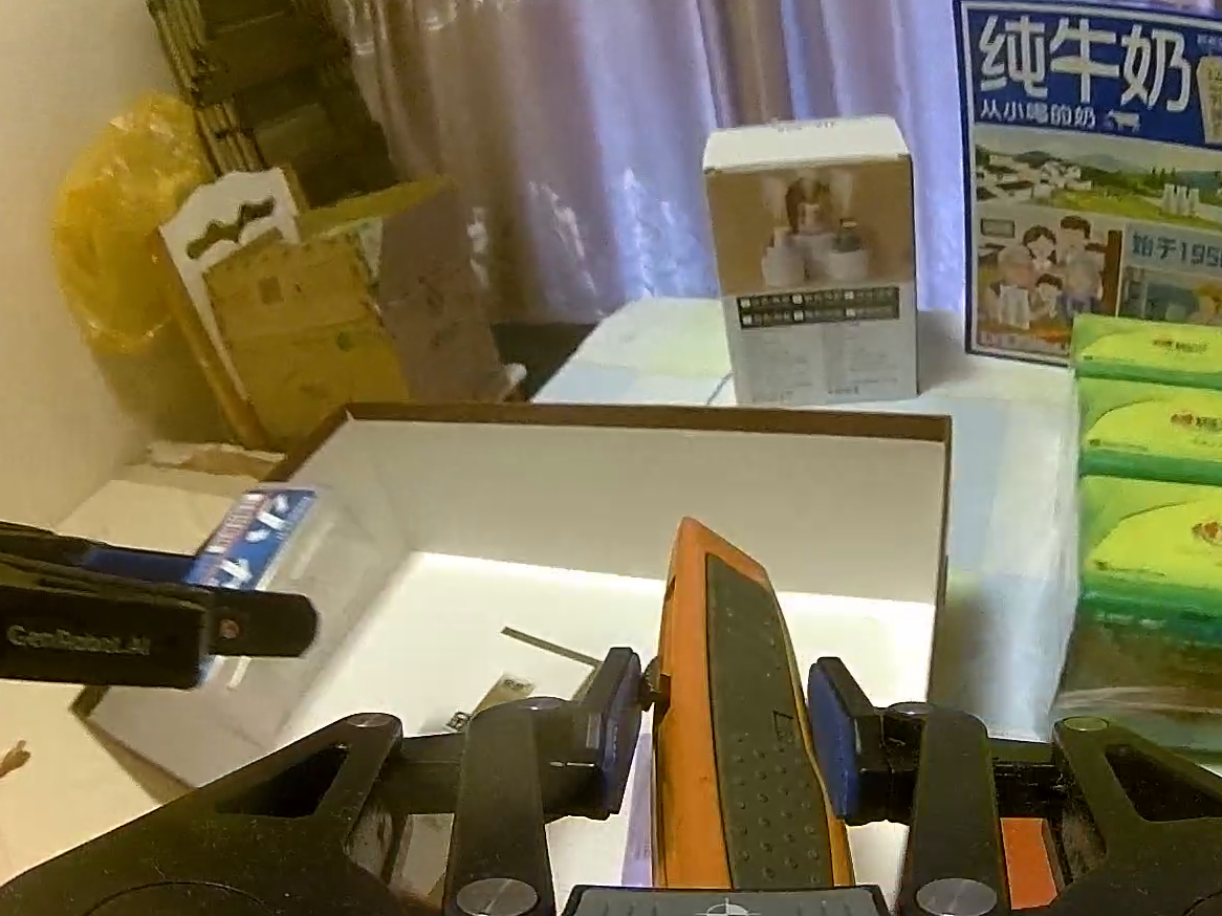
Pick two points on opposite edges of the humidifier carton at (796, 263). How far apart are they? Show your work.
Actual size ≈ 13.1 cm
Edge pixels: (717, 270), (914, 255)
Size in the image = √((914 − 717)² + (270 − 255)²) = 198 px
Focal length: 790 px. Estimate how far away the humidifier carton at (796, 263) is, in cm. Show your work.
Distance = focal length × actual size / size in the image = 790 × 13.1 / 198 = 52.3 cm
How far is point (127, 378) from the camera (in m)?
1.266
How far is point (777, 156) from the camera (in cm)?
46.8
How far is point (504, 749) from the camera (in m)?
0.083
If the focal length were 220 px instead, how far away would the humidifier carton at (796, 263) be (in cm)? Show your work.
Distance = focal length × actual size / size in the image = 220 × 13.1 / 198 = 14.6 cm
